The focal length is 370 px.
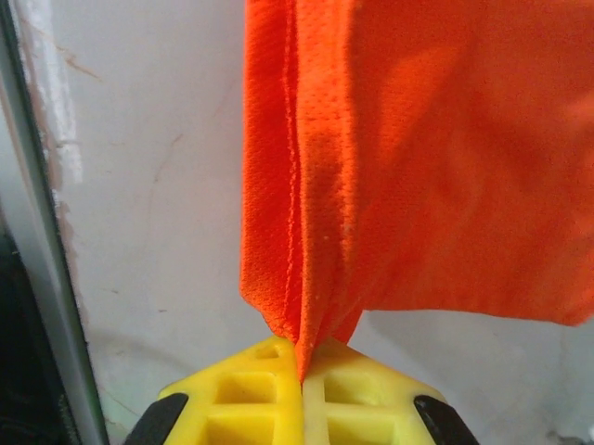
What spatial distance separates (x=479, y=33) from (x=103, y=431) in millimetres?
258

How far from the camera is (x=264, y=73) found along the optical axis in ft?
0.35

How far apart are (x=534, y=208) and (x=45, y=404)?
0.825 ft

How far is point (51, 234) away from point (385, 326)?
6.70 inches

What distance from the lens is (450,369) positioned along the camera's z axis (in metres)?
0.24

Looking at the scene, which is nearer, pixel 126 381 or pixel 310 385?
pixel 310 385

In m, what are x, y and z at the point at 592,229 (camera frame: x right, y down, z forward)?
(0.151, 0.004, 0.183)

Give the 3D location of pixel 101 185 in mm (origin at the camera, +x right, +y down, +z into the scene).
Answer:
(-73, -14, 137)

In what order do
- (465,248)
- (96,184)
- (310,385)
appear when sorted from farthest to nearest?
(465,248), (96,184), (310,385)

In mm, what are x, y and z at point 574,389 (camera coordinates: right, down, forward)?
(225, 135, 291)

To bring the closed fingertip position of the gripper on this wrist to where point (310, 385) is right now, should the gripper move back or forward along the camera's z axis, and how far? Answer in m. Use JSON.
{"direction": "back", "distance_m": 0.027}

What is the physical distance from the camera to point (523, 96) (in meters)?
0.15

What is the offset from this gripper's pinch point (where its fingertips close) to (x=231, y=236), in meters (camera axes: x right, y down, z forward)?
(-0.029, -0.027, 0.065)

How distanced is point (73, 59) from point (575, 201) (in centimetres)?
22.1

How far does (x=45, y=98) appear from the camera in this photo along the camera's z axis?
4.71 inches

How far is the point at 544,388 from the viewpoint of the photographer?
280 millimetres

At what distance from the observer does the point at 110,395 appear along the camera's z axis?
186mm

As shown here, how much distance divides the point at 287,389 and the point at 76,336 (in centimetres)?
14.3

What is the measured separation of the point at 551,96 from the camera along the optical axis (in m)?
0.15

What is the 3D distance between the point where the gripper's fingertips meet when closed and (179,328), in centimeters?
10.2

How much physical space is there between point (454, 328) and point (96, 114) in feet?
0.71

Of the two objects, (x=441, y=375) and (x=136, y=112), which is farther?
(x=441, y=375)

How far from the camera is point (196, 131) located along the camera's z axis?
0.14 meters

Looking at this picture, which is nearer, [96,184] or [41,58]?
[41,58]

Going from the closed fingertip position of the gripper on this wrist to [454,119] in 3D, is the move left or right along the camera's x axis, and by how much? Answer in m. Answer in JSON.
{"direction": "right", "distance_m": 0.059}

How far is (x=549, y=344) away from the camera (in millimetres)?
253

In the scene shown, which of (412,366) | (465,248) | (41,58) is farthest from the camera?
(412,366)
